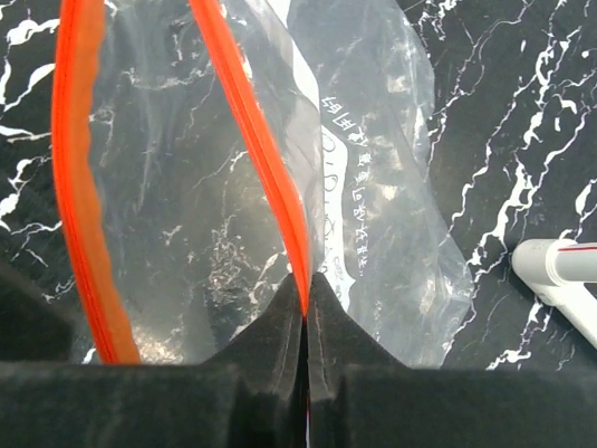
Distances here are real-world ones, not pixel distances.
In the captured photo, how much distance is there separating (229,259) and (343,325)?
9.21 inches

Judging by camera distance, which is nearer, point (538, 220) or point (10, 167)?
point (10, 167)

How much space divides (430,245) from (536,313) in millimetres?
111

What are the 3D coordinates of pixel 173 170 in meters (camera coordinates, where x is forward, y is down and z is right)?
(0.324, -0.036, -0.083)

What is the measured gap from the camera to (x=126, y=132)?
321 mm

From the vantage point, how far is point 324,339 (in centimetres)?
9.3

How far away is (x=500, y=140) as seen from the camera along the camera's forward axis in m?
0.38

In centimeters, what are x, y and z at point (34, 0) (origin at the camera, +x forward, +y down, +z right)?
(31.5, -14.5, -17.2)

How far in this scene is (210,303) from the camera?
0.33 metres

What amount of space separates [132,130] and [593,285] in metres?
0.37

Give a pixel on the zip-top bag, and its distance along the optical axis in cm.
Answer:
(206, 192), 32.6 cm

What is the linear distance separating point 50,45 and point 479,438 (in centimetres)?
36.0

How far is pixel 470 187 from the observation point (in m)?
0.37

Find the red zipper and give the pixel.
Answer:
(253, 115)

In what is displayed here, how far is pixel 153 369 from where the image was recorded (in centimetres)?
3.4

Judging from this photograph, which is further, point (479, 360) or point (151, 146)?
point (479, 360)

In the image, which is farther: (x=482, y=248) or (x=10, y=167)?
(x=482, y=248)

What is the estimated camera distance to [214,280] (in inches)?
12.84

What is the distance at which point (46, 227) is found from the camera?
0.31m
